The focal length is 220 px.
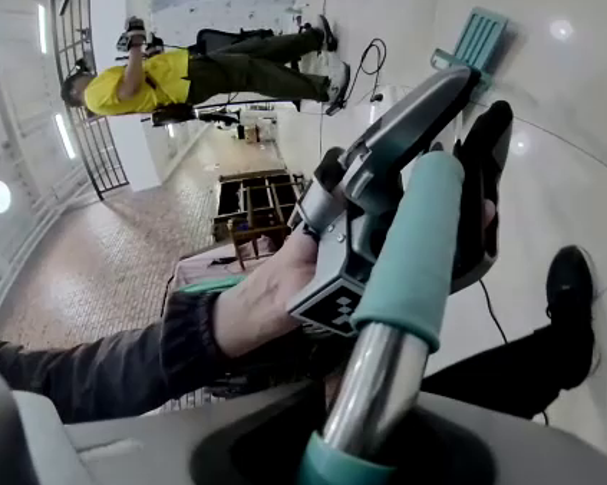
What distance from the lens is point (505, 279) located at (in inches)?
15.48

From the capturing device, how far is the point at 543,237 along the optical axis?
0.300 m

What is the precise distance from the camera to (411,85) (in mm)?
669

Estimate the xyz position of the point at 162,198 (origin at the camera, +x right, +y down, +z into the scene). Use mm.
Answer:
(-2350, -783, 3469)

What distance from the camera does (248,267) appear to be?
1624mm

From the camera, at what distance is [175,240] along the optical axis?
2.561 m

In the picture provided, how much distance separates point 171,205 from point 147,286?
163.9 centimetres

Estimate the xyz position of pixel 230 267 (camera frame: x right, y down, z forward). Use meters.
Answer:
(-0.584, 0.188, 1.716)

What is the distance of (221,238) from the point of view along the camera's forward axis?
72.87 inches

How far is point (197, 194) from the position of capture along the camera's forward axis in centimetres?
348.0

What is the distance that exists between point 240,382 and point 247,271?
773mm

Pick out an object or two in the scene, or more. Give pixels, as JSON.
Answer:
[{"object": "handle", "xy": [369, 389]}]

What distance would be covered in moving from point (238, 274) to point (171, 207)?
246.9cm

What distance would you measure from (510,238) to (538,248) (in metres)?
0.079

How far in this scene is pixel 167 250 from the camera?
241.7cm
